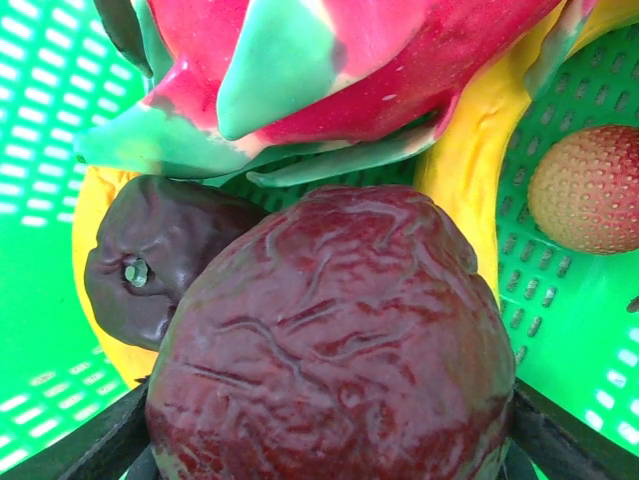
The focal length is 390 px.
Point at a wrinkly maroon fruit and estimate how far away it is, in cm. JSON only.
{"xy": [329, 330], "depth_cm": 6.4}
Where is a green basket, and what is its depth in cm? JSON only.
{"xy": [41, 200], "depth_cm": 14.9}
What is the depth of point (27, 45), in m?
0.129
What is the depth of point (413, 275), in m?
0.069
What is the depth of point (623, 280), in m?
0.127
